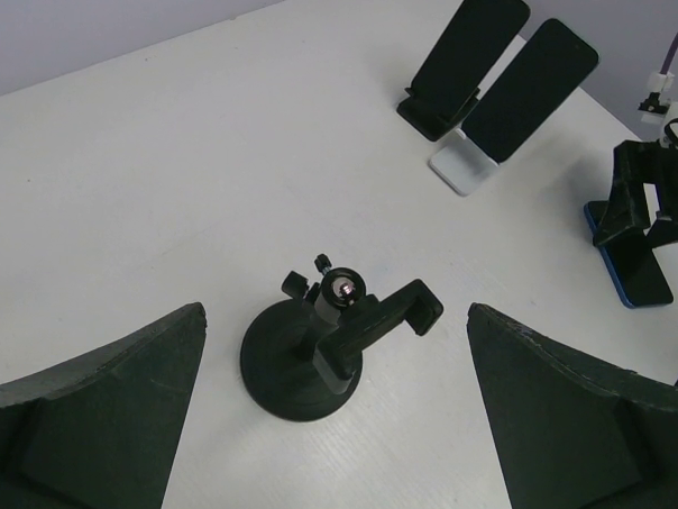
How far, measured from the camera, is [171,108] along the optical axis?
508mm

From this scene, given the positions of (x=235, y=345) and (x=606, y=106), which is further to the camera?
(x=606, y=106)

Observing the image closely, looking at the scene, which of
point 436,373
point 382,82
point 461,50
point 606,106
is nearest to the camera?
point 436,373

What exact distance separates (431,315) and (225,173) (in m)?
0.320

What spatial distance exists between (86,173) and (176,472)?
304 mm

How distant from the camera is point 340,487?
366 millimetres

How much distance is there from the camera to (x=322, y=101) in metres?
0.562

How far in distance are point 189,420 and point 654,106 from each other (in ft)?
1.940

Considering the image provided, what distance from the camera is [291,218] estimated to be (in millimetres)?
475

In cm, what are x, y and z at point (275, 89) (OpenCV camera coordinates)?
(-7.9, -20.7, 55.5)

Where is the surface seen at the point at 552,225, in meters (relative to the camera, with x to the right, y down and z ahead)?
(0.269, -0.037, 0.550)

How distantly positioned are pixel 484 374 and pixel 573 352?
0.126ft

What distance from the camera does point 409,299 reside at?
24.4 cm

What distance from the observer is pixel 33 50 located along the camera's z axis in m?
0.455

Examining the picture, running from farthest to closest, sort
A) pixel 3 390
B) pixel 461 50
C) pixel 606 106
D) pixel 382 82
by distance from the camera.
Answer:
pixel 606 106 > pixel 382 82 > pixel 461 50 > pixel 3 390

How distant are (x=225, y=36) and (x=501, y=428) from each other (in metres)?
0.598

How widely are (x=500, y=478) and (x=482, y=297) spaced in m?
0.180

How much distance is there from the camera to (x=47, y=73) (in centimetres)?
48.4

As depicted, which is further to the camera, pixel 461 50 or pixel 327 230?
pixel 461 50

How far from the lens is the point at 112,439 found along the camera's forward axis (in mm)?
90

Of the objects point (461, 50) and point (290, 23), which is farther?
point (290, 23)

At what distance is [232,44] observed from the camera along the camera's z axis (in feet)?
1.883

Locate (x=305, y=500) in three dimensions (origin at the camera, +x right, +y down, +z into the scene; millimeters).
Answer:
(-27, 203, 357)
